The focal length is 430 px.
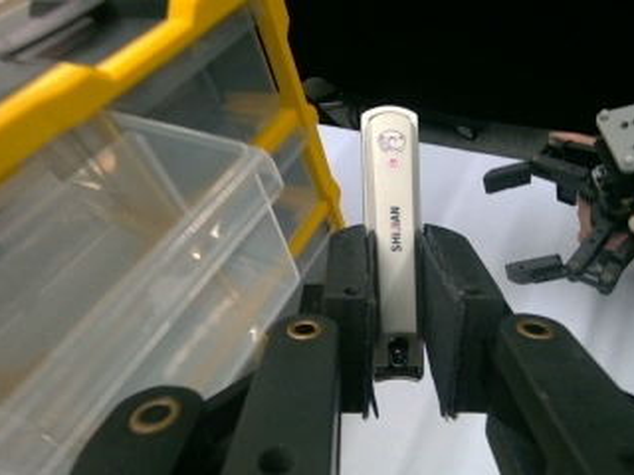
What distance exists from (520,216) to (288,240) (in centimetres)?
27.6

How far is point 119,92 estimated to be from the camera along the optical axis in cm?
20.1

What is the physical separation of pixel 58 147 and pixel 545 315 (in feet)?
1.299

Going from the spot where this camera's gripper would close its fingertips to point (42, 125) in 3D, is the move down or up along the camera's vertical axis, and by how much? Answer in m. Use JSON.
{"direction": "up", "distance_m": 0.052}

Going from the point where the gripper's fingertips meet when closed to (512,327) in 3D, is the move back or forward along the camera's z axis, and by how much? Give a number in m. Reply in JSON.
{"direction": "back", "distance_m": 0.043}

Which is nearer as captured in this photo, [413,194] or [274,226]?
[413,194]

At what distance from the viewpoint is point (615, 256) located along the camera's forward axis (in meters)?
0.297

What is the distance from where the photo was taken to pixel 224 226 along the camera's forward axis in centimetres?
14.2

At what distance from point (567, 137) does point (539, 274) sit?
124 millimetres

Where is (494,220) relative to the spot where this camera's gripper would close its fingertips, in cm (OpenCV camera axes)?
(18.3, -2.7, 36.2)

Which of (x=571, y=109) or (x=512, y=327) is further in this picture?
(x=571, y=109)

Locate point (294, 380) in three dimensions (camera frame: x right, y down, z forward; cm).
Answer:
(-0.3, 2.0, 6.1)

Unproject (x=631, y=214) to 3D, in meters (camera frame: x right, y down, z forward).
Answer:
(0.229, -0.017, 0.295)

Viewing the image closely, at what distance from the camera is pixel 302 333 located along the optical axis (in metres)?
0.074

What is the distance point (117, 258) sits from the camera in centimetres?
23.7

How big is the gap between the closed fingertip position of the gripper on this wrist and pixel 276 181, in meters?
0.062

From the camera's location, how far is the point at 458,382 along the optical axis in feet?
0.259

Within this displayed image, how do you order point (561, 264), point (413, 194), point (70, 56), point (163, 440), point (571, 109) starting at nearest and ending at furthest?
point (163, 440) < point (413, 194) < point (70, 56) < point (561, 264) < point (571, 109)

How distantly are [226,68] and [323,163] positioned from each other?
0.407 ft

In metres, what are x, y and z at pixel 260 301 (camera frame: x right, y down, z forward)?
(-0.025, 0.029, 0.198)

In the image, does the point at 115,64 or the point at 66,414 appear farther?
the point at 115,64

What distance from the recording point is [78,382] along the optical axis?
0.114 metres

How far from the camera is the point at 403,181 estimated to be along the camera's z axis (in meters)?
0.112

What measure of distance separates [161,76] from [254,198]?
0.109 metres

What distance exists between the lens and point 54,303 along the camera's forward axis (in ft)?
0.708

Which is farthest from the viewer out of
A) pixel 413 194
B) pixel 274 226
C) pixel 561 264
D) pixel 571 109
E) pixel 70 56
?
pixel 571 109

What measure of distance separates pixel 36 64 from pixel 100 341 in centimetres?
15.0
